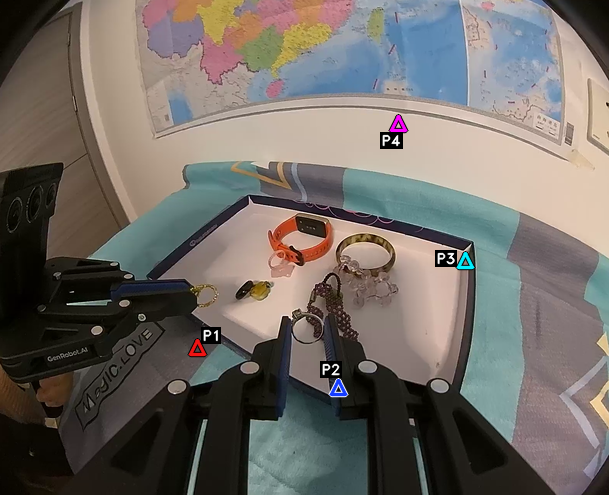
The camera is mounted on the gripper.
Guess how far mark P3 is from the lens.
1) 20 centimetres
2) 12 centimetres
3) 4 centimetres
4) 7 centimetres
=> 1)
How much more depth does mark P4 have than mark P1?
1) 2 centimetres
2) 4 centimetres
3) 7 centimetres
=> 3)
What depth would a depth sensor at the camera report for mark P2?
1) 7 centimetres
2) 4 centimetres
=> 1)
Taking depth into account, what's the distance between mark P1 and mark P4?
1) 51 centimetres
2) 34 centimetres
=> 2)
